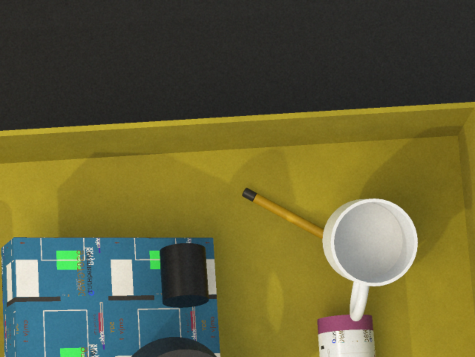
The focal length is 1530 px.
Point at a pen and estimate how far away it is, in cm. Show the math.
Location: (283, 213)
Edges: (243, 191), (322, 234)
Span in the image = √((322 - 243)² + (234 - 191)²) = 90 px
Physical span ≈ 9.2 cm
Depth = focal length · physical span / span in the image = 1530 · 9.2 / 90 = 156.4 cm
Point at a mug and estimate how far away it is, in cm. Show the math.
Location: (369, 246)
Edges: (334, 269), (416, 235)
Span in the image = √((416 - 334)² + (269 - 235)²) = 89 px
Physical span ≈ 8.7 cm
Depth = focal length · physical span / span in the image = 1530 · 8.7 / 89 = 149.6 cm
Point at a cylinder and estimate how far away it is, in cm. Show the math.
Location: (184, 275)
Edges: (181, 243), (186, 307)
Span in the image = √((186 - 181)² + (307 - 243)²) = 64 px
Physical span ≈ 6.4 cm
Depth = focal length · physical span / span in the image = 1530 · 6.4 / 64 = 153.0 cm
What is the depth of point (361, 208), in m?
1.524
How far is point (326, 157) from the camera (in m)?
1.587
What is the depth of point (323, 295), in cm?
155.8
